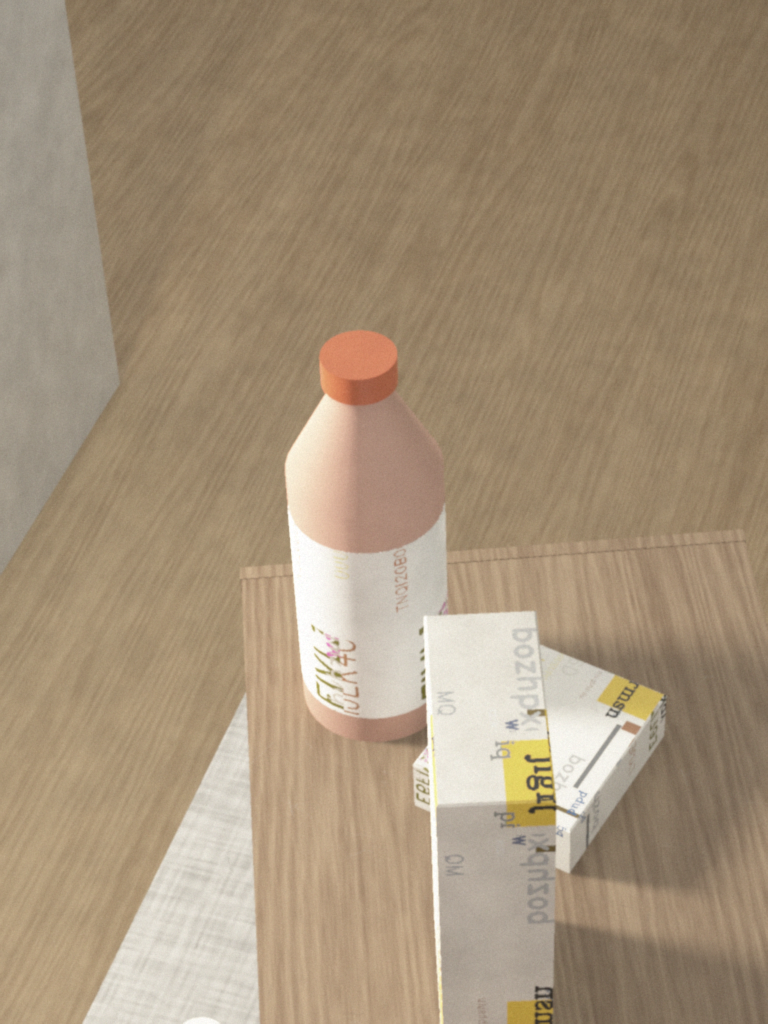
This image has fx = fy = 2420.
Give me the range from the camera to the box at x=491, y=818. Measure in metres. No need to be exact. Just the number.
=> 0.8
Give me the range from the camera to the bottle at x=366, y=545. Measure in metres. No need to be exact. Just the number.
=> 1.0
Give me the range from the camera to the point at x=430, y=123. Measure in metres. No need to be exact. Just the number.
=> 3.9
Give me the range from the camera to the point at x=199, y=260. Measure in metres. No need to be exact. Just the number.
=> 3.7
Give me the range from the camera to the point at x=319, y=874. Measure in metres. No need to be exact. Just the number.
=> 1.0
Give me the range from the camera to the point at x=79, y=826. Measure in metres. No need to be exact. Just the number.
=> 2.9
